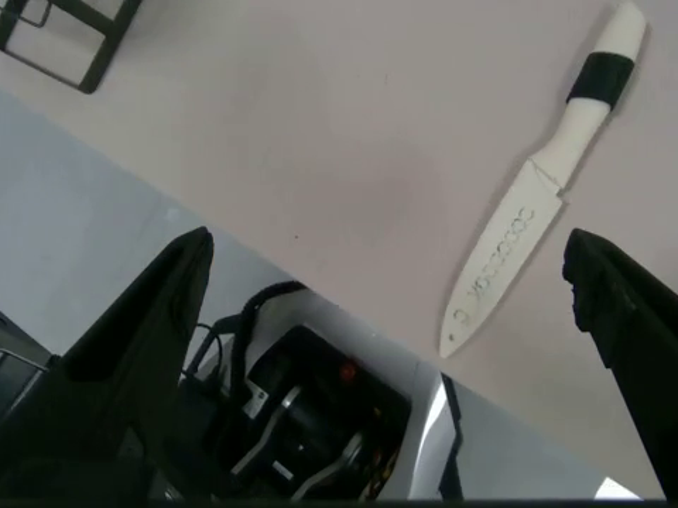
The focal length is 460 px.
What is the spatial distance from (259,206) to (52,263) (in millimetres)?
1404

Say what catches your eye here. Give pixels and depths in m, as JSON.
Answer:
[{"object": "knife", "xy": [512, 247], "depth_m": 0.243}]

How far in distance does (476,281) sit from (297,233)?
110mm

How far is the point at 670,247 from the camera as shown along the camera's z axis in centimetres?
22.2

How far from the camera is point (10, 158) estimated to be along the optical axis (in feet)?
4.991

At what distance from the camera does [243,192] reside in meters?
0.302

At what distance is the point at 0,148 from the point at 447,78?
5.721 feet

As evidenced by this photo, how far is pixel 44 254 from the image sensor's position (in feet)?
4.756

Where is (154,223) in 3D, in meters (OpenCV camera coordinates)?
(-0.506, -0.083, 1.289)

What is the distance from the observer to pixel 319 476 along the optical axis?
837 millimetres

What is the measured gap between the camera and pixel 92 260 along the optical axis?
137.5cm

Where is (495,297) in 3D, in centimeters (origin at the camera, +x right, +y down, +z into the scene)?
(8.3, 2.3, 24.3)

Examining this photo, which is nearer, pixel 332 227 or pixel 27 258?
pixel 332 227

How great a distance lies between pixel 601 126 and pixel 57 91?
397 mm

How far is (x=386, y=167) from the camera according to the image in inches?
10.67

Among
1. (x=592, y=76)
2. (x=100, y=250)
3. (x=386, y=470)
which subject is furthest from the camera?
(x=100, y=250)

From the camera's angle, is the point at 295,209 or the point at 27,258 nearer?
the point at 295,209

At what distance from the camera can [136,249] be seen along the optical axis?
1311 millimetres
